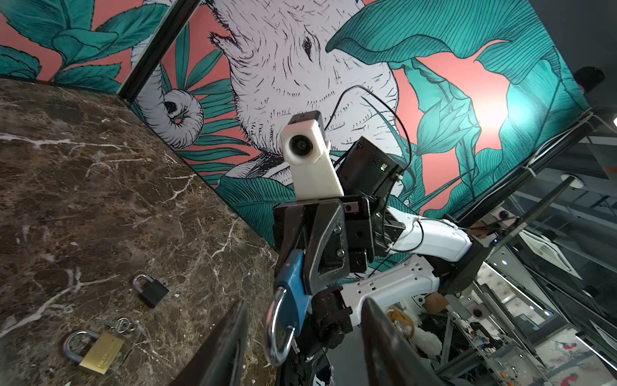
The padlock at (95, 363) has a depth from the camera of 23.8cm.
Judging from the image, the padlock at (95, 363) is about 5.4cm long.
